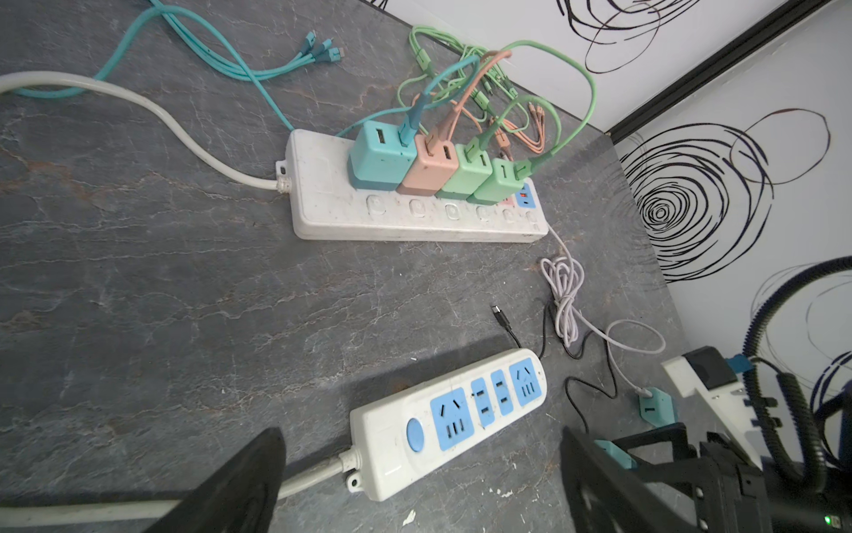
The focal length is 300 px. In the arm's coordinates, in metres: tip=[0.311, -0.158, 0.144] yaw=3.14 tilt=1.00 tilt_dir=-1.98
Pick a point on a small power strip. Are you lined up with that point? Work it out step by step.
Small power strip: pixel (412, 430)
Spot straight below the gripper: (316, 423)
Error right in the picture ≈ 0.059 m
Error up in the picture ≈ -0.005 m
Picture right, in the arm's axes = (cos(yaw), sin(yaw)) = (cos(3.14), sin(3.14)) = (-1.000, 0.002)
Picture up, in the arm's axes = (-sin(yaw), cos(yaw)) = (-0.002, -1.000)
Move = error right × picture right + error up × picture up = 0.059 × (-1.000, 0.002) + (-0.005) × (-0.002, -1.000) = (-0.059, 0.005) m
Target = tip + move = (0.311, -0.158) + (-0.059, 0.005) = (0.252, -0.153) m
Length of the move = √((-0.059)² + 0.005²) = 0.059 m
Lined up (within 0.02 m)? 0.059 ≥ 0.02, so no
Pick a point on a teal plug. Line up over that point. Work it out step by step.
Teal plug: pixel (380, 158)
Spot straight below the gripper: (316, 423)
Error right in the picture ≈ 0.005 m
Error up in the picture ≈ 0.163 m
Picture right, in the arm's axes = (cos(yaw), sin(yaw)) = (cos(3.14), sin(3.14)) = (-1.000, 0.002)
Picture up, in the arm's axes = (-sin(yaw), cos(yaw)) = (-0.002, -1.000)
Move = error right × picture right + error up × picture up = 0.005 × (-1.000, 0.002) + 0.163 × (-0.002, -1.000) = (-0.005, -0.163) m
Target = tip + move = (0.311, -0.158) + (-0.005, -0.163) = (0.306, -0.321) m
Length of the move = √((-0.005)² + (-0.163)²) = 0.163 m
Lined up before the move (within 0.02 m)? 0.163 ≥ 0.02, so no
